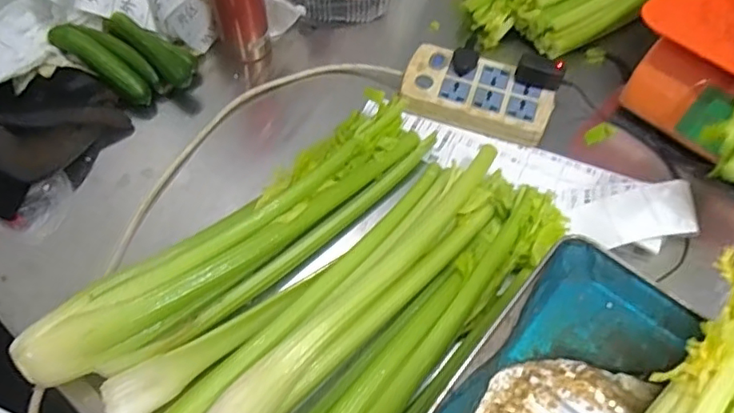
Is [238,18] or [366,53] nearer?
[238,18]

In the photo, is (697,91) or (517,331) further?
(697,91)

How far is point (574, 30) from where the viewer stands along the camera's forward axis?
0.728 meters

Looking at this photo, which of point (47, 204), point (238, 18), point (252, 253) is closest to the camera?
point (252, 253)

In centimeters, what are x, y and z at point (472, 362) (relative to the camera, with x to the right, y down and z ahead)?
(8.0, 11.9, 43.2)

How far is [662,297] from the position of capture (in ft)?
1.537

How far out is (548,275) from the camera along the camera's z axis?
0.477 meters

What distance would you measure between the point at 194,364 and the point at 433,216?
10.54 inches

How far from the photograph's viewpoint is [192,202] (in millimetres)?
637

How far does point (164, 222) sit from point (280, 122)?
12.39 inches

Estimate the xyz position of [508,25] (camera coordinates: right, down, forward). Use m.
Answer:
(0.188, -0.240, 0.752)

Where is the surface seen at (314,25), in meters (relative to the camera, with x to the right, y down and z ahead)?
(-0.072, -0.247, 0.773)

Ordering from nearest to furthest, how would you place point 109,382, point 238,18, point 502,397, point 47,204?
point 502,397 → point 109,382 → point 47,204 → point 238,18

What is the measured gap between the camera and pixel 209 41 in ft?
2.375

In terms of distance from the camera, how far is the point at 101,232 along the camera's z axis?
1.964ft

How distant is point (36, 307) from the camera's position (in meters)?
0.543

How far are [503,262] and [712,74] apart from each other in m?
0.328

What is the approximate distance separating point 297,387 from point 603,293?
0.881ft

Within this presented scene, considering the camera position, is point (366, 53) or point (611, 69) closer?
point (611, 69)

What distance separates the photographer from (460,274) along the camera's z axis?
1.783ft

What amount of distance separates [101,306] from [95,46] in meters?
0.334

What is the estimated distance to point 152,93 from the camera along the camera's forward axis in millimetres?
685

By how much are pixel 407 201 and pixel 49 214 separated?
386 mm
